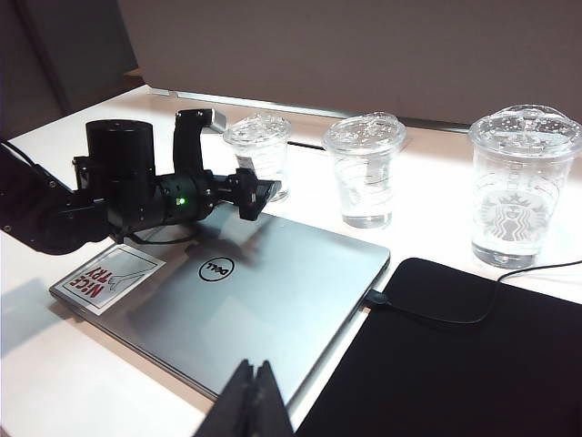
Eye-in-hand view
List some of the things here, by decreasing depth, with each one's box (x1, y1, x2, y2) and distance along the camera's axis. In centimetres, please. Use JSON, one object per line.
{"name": "clear plastic cup", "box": [223, 113, 291, 201], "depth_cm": 53.2}
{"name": "clear plastic cup", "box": [323, 112, 406, 228], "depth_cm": 44.3}
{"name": "silver Dell laptop", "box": [50, 203, 389, 403], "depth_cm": 42.5}
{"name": "clear plastic cup", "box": [469, 105, 582, 269], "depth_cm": 34.9}
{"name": "black mat", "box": [296, 259, 582, 437], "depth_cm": 33.3}

